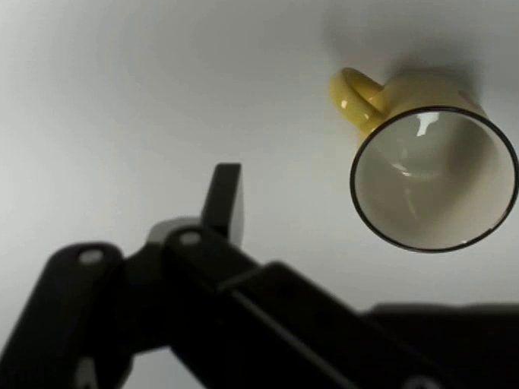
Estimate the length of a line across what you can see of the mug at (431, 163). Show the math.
True span: about 11.8 cm
Opposite edges: (411, 72), (450, 250)
Span in pixels = sqrt((450 - 411)^2 + (250 - 72)^2) = 182 px
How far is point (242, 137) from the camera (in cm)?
42.5
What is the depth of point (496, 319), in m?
0.095
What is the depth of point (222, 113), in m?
0.419
